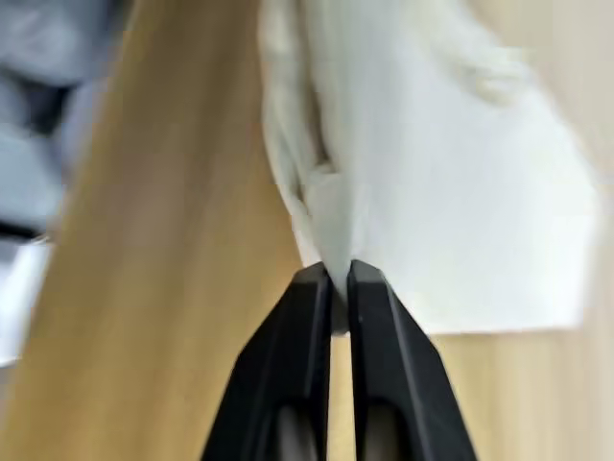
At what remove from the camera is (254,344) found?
2.53 inches

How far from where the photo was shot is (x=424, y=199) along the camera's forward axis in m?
0.177

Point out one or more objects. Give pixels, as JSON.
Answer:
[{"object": "fabric", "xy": [331, 206]}]

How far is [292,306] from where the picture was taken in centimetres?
7.1

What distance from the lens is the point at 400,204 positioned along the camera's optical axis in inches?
6.59

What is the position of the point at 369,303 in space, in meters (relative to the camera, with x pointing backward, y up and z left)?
(-0.070, -0.014, -0.014)

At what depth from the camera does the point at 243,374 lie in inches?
2.38

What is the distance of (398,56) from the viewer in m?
0.171

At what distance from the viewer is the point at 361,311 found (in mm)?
67

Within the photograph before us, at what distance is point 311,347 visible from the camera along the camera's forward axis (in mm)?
62
